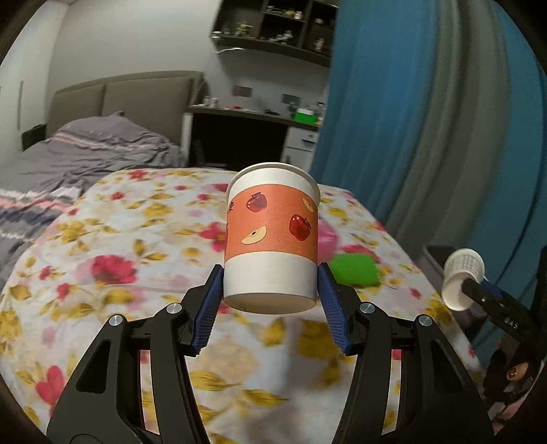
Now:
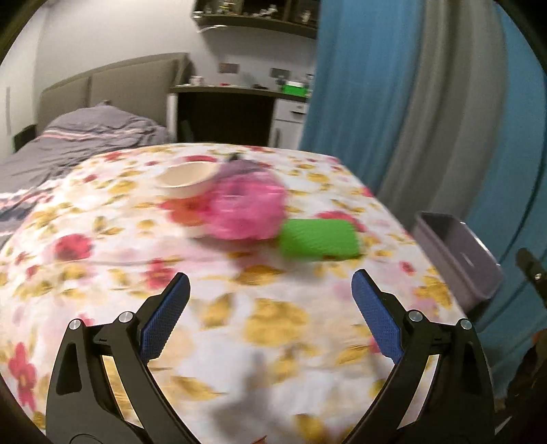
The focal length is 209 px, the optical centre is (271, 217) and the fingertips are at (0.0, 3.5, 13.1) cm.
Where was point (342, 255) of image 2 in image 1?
[366, 284]
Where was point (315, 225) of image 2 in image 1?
[344, 259]
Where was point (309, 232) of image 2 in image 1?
[342, 265]
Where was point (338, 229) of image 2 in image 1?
[362, 262]
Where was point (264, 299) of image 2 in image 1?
[309, 321]
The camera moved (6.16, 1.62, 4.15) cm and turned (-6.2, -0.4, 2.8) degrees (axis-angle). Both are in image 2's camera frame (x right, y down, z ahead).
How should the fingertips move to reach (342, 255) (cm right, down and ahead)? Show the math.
In image 1: (366, 284)
Lens distortion: too large to triangulate
Depth by eye ≈ 26.3 cm
Right of the camera ≈ 9.5 cm
Down from the camera ≈ 5.0 cm
Offset = (right, down, depth) - fingertips = (9.5, 5.0, 26.3) - (0.0, 3.5, 13.1) = (9.5, 1.5, 13.2) cm
Between the fingers? no
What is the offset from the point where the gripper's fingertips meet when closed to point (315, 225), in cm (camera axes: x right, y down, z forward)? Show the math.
In image 1: (344, 259)
Lens distortion: too large to triangulate
Depth by eye ≈ 26.3 cm
Right of the camera ≈ 5.7 cm
Down from the camera ≈ 1.0 cm
Offset = (right, down, depth) - fingertips = (5.7, 1.0, 26.3) - (0.0, 3.5, 13.1) = (5.7, -2.5, 13.2) cm
Between the fingers? no
